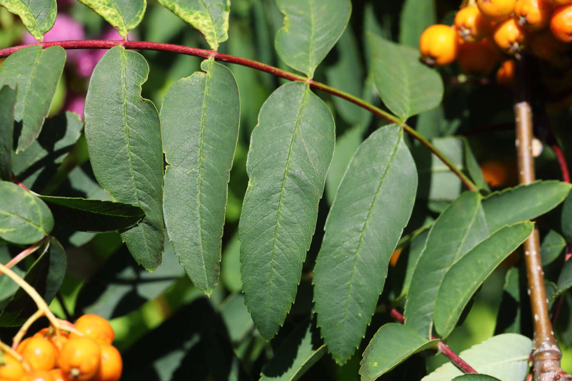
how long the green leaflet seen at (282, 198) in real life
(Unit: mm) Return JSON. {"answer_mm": 55}
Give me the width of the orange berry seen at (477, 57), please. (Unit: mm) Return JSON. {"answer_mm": 9}
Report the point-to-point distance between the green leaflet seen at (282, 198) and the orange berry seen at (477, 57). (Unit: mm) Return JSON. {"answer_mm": 75}
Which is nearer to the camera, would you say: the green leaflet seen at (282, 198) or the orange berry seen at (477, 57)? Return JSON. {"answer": "green leaflet"}
